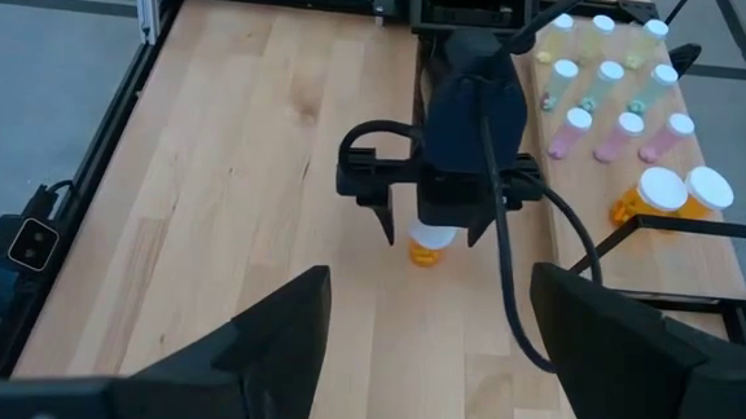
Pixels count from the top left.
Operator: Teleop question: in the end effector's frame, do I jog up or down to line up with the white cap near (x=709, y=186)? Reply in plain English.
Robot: In the end effector's frame, the vertical direction toward the white cap near (x=709, y=186) is down.
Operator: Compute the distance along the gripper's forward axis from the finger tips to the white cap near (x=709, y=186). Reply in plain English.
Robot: In the gripper's forward direction, the gap from the tips to the white cap near (x=709, y=186) measures 28.6 centimetres.
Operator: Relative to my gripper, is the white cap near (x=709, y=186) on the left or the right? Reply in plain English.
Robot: Relative to the end effector, the white cap near (x=709, y=186) falls on the right.
